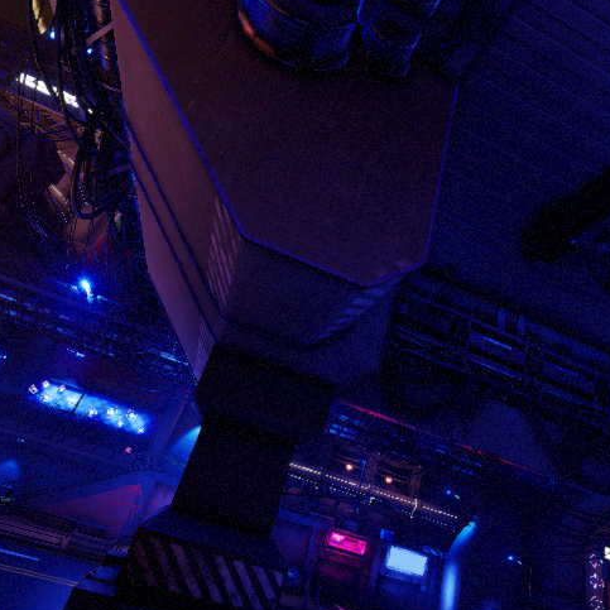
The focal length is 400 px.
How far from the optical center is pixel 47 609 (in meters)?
13.1

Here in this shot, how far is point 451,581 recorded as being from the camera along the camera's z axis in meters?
29.2

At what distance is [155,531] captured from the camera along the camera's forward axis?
733cm

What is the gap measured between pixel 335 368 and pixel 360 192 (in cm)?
411

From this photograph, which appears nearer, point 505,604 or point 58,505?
point 58,505

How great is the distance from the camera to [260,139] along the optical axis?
5692mm

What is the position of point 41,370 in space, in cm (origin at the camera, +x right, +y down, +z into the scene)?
(-2616, 665, 4093)

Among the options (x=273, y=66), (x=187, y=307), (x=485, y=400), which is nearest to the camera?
(x=273, y=66)

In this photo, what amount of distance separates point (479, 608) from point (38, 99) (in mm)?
69316

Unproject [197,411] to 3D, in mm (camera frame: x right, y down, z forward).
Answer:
(-2539, 2552, 9617)

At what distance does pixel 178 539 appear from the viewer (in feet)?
24.2

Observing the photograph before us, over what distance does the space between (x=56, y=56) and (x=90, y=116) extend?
117 inches

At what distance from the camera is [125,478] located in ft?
91.3

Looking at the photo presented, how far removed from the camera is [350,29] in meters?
6.26

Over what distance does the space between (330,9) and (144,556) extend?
916 centimetres

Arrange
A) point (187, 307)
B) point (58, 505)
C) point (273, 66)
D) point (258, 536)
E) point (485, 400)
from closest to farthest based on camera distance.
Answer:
point (273, 66) < point (258, 536) < point (187, 307) < point (485, 400) < point (58, 505)

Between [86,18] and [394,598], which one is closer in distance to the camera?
[86,18]

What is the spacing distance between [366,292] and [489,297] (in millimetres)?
9397

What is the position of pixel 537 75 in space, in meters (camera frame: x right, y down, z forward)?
(4.27, -4.18, 7.45)

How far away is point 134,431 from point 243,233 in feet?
136

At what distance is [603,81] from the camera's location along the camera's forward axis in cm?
721

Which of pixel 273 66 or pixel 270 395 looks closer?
pixel 273 66

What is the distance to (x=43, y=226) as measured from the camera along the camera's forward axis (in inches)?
1485
